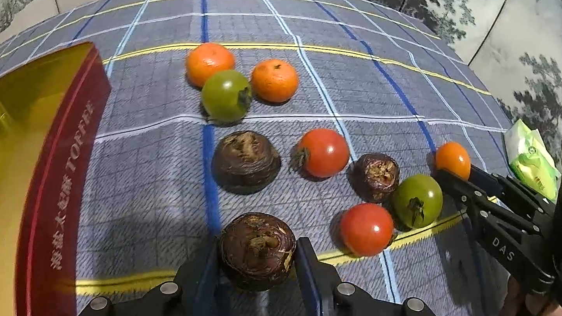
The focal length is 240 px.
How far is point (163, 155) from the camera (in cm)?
14.6
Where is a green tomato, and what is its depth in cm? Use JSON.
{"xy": [226, 93], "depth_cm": 14.6}
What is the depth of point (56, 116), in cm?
10.2
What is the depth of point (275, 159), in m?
0.136
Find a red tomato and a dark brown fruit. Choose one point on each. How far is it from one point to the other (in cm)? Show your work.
Red tomato: pixel (366, 226), depth ~ 11.6 cm
Dark brown fruit: pixel (256, 244), depth ~ 10.6 cm
Gap across the image ~ 5.9 cm
Depth gap = 11.6 - 10.6 = 1.0 cm
Distance = sqrt(gap across the image**2 + depth gap**2) = sqrt(5.9**2 + 1.0**2) = 6.0 cm
